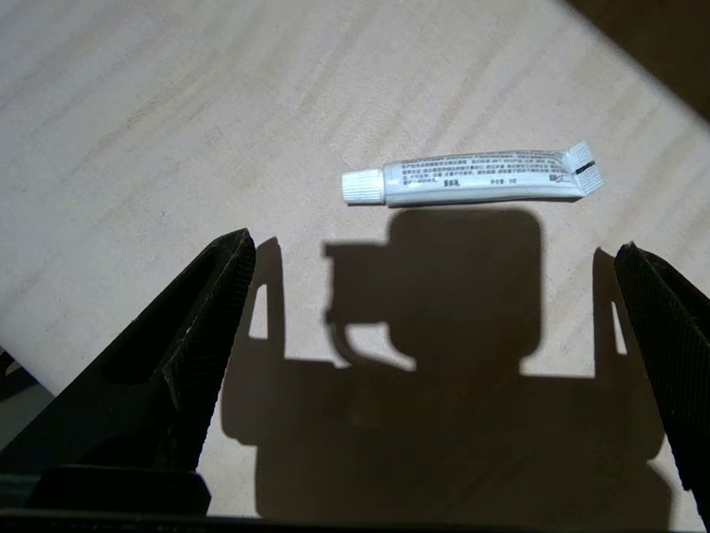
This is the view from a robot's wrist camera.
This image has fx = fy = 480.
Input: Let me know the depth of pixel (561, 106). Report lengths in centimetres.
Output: Roughly 13.1 centimetres
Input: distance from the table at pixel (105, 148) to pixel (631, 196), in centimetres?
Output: Roughly 15.4 centimetres
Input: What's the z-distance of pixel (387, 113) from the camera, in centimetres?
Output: Roughly 13.7 centimetres
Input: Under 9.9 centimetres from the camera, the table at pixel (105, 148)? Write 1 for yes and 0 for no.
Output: 0
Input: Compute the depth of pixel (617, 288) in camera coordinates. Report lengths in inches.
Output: Roughly 5.1 inches
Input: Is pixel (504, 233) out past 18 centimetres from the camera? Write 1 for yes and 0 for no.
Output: 0
